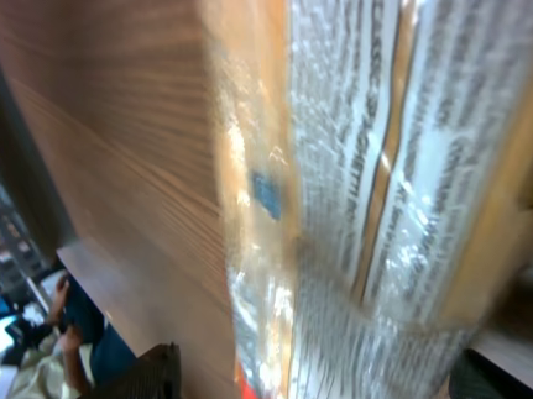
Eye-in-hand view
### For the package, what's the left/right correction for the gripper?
Around 0.016 m right.

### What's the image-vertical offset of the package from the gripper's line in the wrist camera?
Around 0.059 m up, I think.

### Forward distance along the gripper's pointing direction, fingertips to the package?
The package is 0.007 m ahead.

